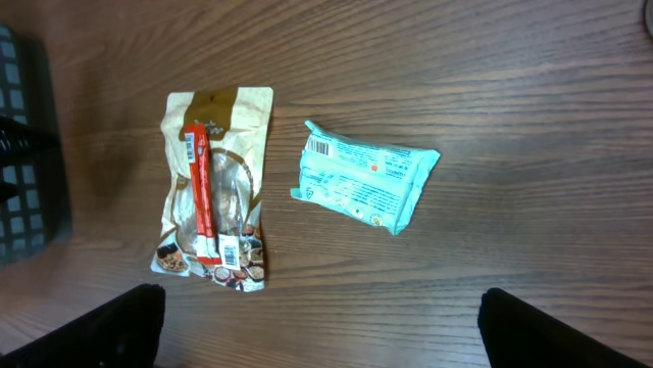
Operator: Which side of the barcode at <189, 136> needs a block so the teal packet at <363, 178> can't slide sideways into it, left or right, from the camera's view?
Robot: Right
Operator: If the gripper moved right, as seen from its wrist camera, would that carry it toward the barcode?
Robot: No
